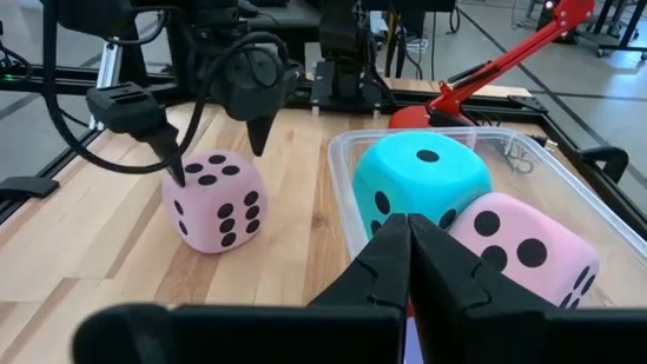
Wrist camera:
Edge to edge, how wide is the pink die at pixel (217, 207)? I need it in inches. Roughly 3.6 in.
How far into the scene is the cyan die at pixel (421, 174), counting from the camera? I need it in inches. I'd say 10.3 in.
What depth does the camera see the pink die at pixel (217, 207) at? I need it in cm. The pink die at pixel (217, 207) sits about 35.6 cm away.
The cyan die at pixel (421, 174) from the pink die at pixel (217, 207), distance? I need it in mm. Best guess: 203 mm.
